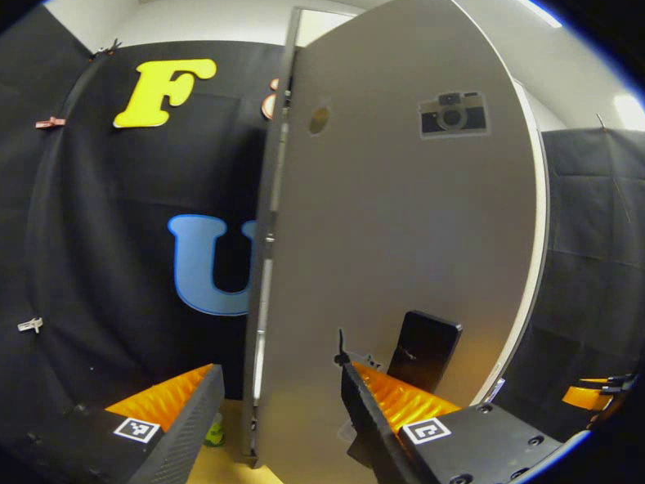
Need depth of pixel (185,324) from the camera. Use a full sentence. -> Pixel (185,324) sits 63.8 centimetres from the camera.
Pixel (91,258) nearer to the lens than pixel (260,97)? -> Yep.
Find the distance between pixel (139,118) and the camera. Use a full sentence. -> From where the picture was taken, pixel (139,118) is about 55.1 centimetres away.
